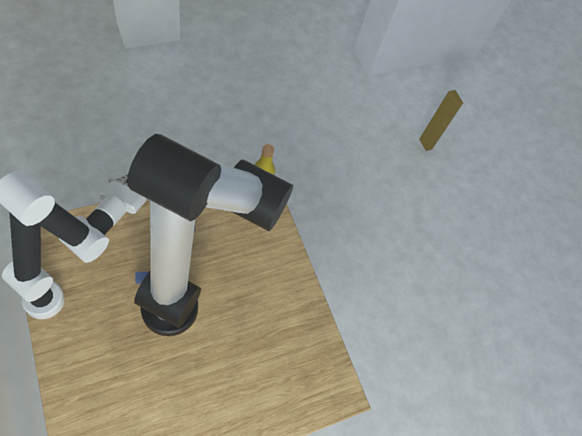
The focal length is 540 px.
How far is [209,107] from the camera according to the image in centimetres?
257.0

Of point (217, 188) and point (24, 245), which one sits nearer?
point (217, 188)

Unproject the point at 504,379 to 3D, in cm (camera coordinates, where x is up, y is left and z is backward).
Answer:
(-65.0, -85.8, -217.2)

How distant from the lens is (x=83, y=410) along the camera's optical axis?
4.040 ft

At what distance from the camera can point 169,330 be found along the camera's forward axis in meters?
1.310

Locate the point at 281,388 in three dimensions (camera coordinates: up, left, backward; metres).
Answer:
(-0.417, 0.024, -1.322)

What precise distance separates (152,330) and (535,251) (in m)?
1.868

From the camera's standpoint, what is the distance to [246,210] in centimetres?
105.0

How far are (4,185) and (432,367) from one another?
1725mm

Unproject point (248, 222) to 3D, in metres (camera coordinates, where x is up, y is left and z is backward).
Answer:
(-0.013, 0.120, -1.518)

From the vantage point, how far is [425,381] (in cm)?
211.7

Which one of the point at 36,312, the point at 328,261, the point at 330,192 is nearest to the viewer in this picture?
the point at 36,312

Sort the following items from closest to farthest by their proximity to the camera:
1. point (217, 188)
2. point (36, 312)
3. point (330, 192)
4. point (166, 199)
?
point (166, 199) → point (217, 188) → point (36, 312) → point (330, 192)

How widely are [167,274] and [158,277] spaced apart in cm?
3.7

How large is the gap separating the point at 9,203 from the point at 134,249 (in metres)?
0.481

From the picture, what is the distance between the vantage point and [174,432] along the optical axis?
1239 millimetres

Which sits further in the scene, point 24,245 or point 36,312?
point 36,312

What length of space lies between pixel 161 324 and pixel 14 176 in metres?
0.508

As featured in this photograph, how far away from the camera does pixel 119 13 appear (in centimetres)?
246.2

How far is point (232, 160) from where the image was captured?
96.62 inches

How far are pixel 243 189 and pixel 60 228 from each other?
38.3cm

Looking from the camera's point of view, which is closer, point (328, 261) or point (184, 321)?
point (184, 321)

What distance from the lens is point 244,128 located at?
8.352 feet
